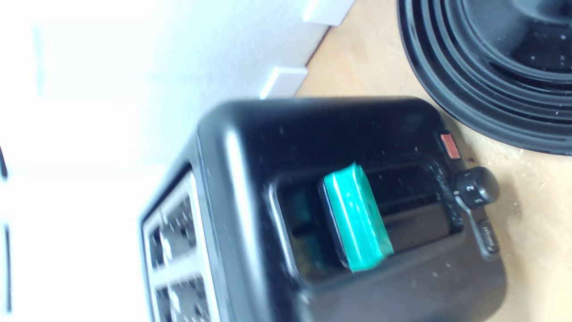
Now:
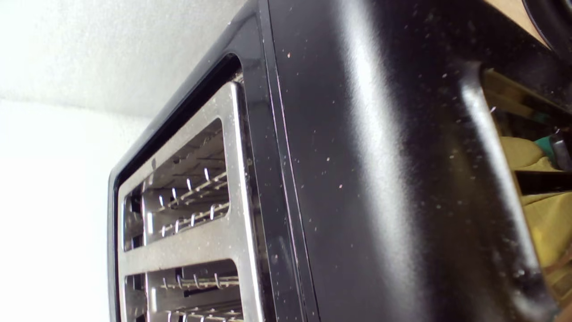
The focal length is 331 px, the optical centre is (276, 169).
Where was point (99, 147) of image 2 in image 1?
[132, 180]
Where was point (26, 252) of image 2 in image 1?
[90, 263]
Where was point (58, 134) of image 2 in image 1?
[101, 174]
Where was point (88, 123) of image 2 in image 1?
[121, 162]
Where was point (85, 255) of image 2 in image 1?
[132, 261]
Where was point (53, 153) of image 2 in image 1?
[99, 189]
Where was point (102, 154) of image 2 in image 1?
[135, 184]
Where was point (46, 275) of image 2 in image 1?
[106, 278]
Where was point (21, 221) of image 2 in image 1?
[84, 242]
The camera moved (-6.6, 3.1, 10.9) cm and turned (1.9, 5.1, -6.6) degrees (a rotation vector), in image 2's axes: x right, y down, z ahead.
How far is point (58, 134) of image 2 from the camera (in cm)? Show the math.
Same point in image 1: (101, 174)
Lens distortion: small
Without the rotation = (101, 174) rotated by (-1.9, -5.1, 6.6) degrees = (61, 163)
Disparity in y = 163 − 134 = 29 px
Pixels from centre = 163 − 169 = -6 px
Depth = (focal length × move down − pixels from centre × move ahead) ÷ disparity = (331 × 3.1 − (-6) × 10.9) ÷ 29 = (1026.1 − (-65.4)) ÷ 29 = 1091.5 ÷ 29 = 37.6 cm
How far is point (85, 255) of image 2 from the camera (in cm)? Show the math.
Same point in image 1: (132, 261)
Lens distortion: small
Without the rotation = (132, 261) rotated by (-1.9, -5.1, 6.6) degrees = (83, 258)
Disparity in y = 258 − 255 = 3 px, too small to triangulate
Estimated depth ≈ 34.3 cm
